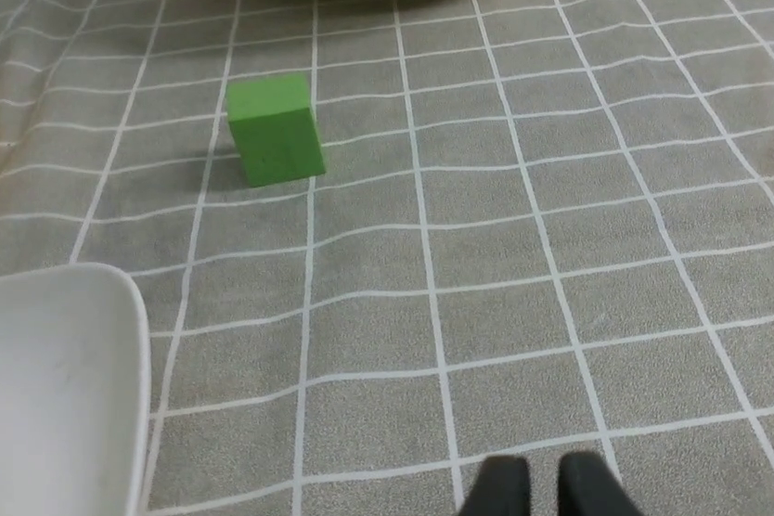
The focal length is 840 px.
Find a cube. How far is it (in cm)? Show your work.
Location: (271, 122)
Edge pixels: (263, 78), (284, 181)
Span in the image = sqrt((284 - 263)^2 + (181 - 78)^2) = 105 px
True span: about 4.8 cm
Depth = focal length * true span / span in the image = 840 * 4.8 / 105 = 38.4 cm
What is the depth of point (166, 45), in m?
0.507
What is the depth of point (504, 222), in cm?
35.7
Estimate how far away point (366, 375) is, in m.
0.295
